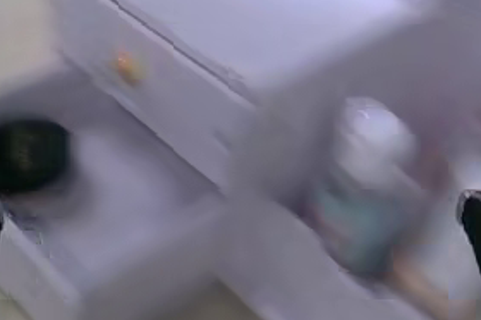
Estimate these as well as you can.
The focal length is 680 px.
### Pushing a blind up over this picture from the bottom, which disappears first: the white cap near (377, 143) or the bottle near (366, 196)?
The bottle.

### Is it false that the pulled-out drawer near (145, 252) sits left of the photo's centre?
No.

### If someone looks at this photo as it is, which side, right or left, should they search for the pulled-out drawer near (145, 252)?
Left.

